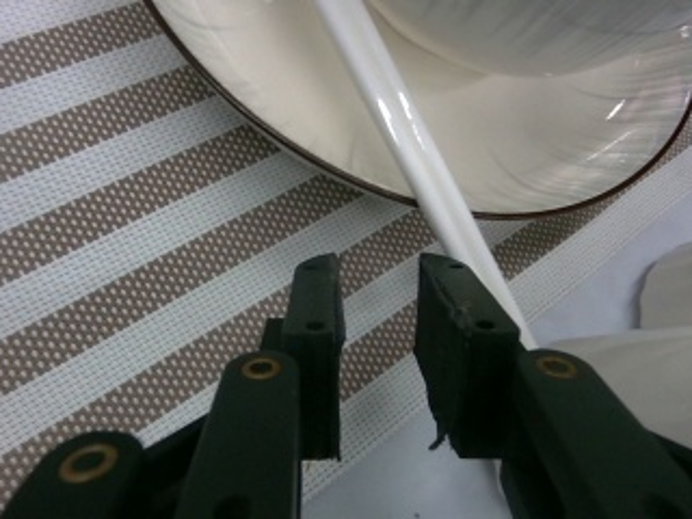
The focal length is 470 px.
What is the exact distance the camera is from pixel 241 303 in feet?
0.400

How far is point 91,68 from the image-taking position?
0.123 m

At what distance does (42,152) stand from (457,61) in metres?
0.105

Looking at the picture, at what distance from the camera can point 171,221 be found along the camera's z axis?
0.121 meters

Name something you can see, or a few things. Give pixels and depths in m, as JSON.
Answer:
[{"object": "striped mat", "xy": [46, 217], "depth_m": 0.113}, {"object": "dark-edged plate", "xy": [533, 163], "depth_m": 0.143}, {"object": "white chopstick", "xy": [392, 107], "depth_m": 0.105}]

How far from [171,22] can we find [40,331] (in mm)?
77

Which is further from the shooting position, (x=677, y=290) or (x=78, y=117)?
(x=677, y=290)

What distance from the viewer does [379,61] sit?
10.5 centimetres

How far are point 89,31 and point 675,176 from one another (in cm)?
20.5

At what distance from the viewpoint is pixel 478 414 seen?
0.076 meters

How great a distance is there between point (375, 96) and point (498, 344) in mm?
62

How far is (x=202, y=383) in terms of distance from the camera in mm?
115

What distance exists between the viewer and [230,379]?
67 millimetres

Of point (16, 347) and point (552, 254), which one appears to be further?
point (552, 254)

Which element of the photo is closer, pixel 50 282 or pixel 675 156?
pixel 50 282

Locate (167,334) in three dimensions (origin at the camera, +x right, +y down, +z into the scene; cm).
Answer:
(-4.4, 1.8, 11.5)

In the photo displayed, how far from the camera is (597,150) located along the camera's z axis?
5.62 inches

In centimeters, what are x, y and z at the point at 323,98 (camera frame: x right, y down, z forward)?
(-0.7, -4.6, 13.5)
